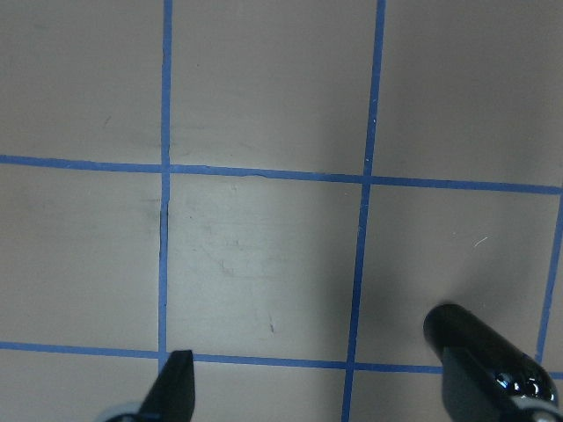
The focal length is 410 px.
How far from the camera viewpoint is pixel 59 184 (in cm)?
48.8

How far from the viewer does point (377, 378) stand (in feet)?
1.717

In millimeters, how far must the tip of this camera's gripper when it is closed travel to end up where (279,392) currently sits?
406

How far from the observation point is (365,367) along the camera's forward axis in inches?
20.52

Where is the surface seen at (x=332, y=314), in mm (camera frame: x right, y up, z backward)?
(59, -131, -511)

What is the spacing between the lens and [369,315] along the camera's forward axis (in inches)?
20.14

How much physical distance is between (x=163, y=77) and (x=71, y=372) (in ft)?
1.277

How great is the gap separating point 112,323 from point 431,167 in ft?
1.439

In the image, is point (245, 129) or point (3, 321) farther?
point (3, 321)

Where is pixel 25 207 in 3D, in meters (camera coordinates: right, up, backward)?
(-0.314, 0.003, -0.492)

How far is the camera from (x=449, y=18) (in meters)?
0.462

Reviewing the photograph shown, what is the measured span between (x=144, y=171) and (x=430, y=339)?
1.300 feet

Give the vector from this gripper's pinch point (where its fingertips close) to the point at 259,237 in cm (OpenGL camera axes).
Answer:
(-4.4, 2.5, -33.7)

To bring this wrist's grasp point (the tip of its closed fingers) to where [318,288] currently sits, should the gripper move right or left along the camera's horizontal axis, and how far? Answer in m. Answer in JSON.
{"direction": "right", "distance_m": 0.030}

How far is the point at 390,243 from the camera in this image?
49.9 centimetres

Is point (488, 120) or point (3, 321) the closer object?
point (488, 120)

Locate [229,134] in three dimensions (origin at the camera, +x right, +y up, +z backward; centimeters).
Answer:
(-6.6, 9.0, -48.0)

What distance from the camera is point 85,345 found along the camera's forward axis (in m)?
0.517

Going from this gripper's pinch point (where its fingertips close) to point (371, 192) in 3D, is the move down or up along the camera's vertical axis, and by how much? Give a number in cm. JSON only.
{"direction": "up", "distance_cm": 8.0}

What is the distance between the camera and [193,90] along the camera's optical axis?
473 millimetres

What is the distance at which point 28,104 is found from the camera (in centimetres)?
47.4

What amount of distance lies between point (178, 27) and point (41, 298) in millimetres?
370

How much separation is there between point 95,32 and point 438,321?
1.707 feet

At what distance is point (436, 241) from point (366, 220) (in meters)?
0.091
